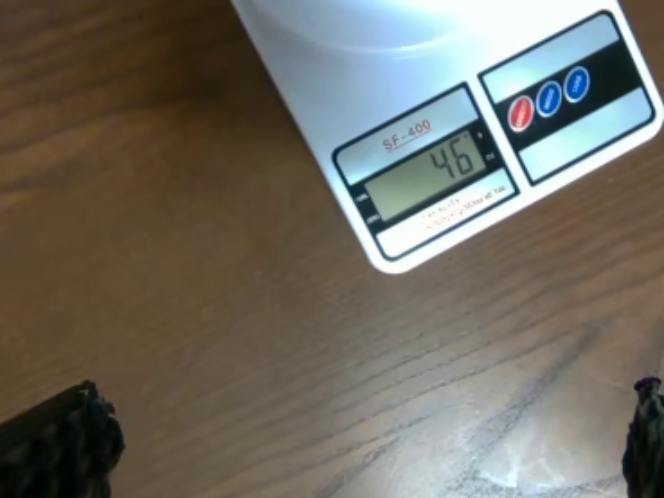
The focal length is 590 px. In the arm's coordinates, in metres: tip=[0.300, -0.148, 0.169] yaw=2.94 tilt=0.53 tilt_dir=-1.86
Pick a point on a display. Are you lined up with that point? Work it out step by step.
Display: at (438, 168)
Spot straight below the gripper: (354, 321)
Error right in the image ≈ 0.036 m
Error up in the image ≈ 0.070 m
Image right, in the arm's axes = (cos(yaw), sin(yaw)) = (cos(2.94), sin(2.94)) = (-0.980, 0.200)
Image up, in the arm's axes = (-sin(yaw), cos(yaw)) = (-0.200, -0.980)
Move = error right · image right + error up · image up = 0.036 · (-0.980, 0.200) + 0.070 · (-0.200, -0.980) = (-0.049, -0.061) m
Goal = tip + move = (0.300, -0.148) + (-0.049, -0.061) = (0.251, -0.209) m
Length of the move = √((-0.049)² + (-0.061)²) = 0.078 m
Lined up (within 0.02 m)? 0.078 ≥ 0.02, so no
